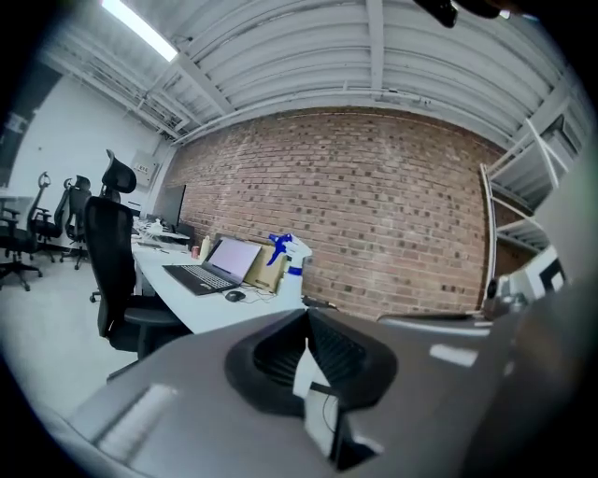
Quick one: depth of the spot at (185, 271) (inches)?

The depth is 23.4 inches.

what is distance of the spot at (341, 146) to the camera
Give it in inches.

Estimated at 39.0 inches.

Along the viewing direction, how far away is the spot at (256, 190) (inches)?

About 45.4 inches from the camera.

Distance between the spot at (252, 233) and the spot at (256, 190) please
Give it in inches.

roughly 14.9 inches

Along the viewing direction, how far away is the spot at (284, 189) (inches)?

Maybe 42.2 inches.

